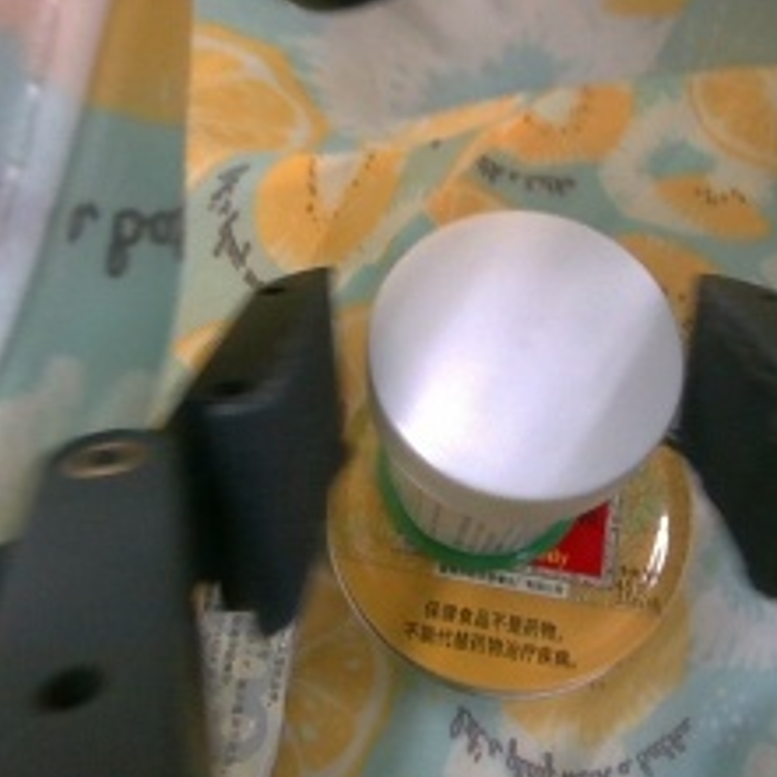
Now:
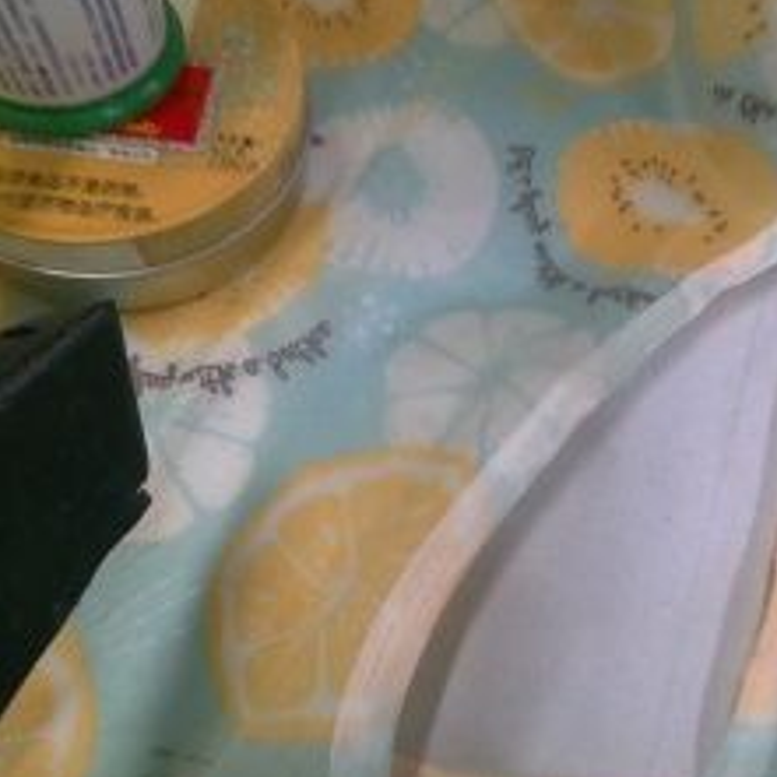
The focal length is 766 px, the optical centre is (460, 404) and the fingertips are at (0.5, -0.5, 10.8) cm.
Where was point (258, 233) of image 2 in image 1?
[639, 645]
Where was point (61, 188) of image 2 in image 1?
[489, 626]
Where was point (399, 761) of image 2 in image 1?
out of view
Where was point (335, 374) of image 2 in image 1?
[693, 768]
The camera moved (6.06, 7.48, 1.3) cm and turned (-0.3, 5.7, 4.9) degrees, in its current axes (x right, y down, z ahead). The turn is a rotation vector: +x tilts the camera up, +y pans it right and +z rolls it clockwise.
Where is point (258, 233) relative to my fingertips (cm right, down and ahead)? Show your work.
In image 1: (639, 645)
Lens distortion: small
With the camera's turn undone = (639, 645) rotated by (0.3, -5.7, -4.9) degrees = (579, 623)
Parallax in y = 623 − 233 = 390 px
Pixels from centre = 623 − 404 = 219 px
Depth = (focal length × move down − pixels from centre × move ahead) / parallax = (766 × 7.48 − 219 × 1.3) / 390 = (5729.68 − 284.7) / 390 = 5444.98 / 390 = 14.0 cm
Right of the camera = (x − centre x) × depth / focal length = (258 − 460) × 14.0 / 766 = -3.7 cm
Down from the camera = (y − centre y) × depth / focal length = (233 − 404) × 14.0 / 766 = -3.1 cm
From the fingertips = (right, down, depth) − fingertips = (-3.7, -3.1, 14.0) − (0.5, -0.5, 10.8) = (-4.2, -2.6, 3.2) cm
Would closing now pinch that exact spot? no
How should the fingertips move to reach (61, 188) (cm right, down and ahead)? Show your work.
In image 1: (489, 626)
Lens distortion: small
With the camera's turn undone = (489, 626) rotated by (0.3, -5.7, -4.9) degrees = (432, 622)
Parallax in y = 622 − 188 = 434 px
Pixels from centre = 622 − 404 = 218 px
Depth = (focal length × move down − pixels from centre × move ahead) / parallax = (766 × 7.48 − 218 × 1.3) / 434 = (5729.68 − 283.4) / 434 = 5446.28 / 434 = 12.5 cm
Right of the camera = (x − centre x) × depth / focal length = (61 − 460) × 12.5 / 766 = -6.5 cm
Down from the camera = (y − centre y) × depth / focal length = (188 − 404) × 12.5 / 766 = -3.5 cm
From the fingertips = (right, down, depth) − fingertips = (-6.5, -3.5, 12.5) − (0.5, -0.5, 10.8) = (-7.0, -3.0, 1.7) cm
Would closing now pinch that exact spot? no
